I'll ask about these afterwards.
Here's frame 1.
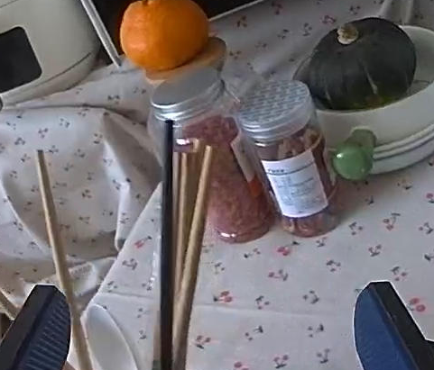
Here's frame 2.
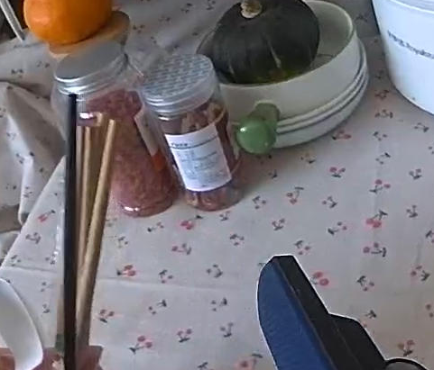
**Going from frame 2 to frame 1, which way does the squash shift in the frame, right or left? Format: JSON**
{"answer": "right"}

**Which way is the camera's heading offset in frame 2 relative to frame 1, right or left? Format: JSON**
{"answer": "right"}

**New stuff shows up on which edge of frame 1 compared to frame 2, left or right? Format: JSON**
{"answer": "left"}

